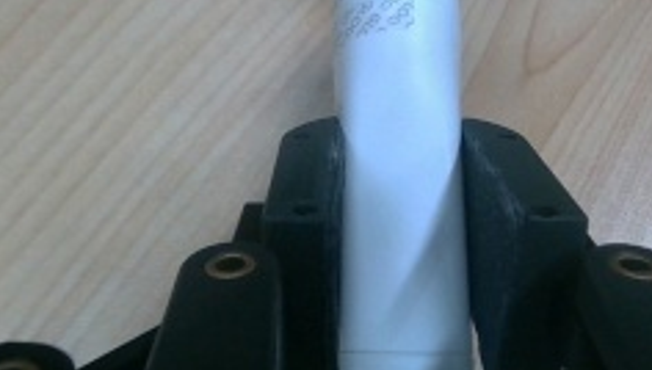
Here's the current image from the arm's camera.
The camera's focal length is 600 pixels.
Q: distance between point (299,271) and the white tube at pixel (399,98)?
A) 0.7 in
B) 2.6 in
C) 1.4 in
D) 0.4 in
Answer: C)
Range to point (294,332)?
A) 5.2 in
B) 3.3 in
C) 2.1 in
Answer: B)
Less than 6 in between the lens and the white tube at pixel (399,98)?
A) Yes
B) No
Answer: A)
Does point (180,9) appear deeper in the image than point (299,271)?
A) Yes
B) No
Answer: A)
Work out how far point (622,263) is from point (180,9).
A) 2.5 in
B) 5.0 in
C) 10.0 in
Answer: B)
